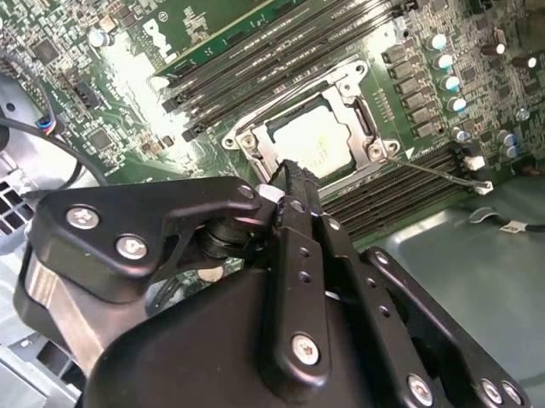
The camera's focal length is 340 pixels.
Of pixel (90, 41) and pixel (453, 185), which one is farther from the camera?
That's pixel (453, 185).
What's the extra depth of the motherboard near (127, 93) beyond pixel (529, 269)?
3.2 cm behind.
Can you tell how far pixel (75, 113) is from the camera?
Maybe 21.8 cm.
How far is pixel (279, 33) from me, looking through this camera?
Depth: 19.6 cm.
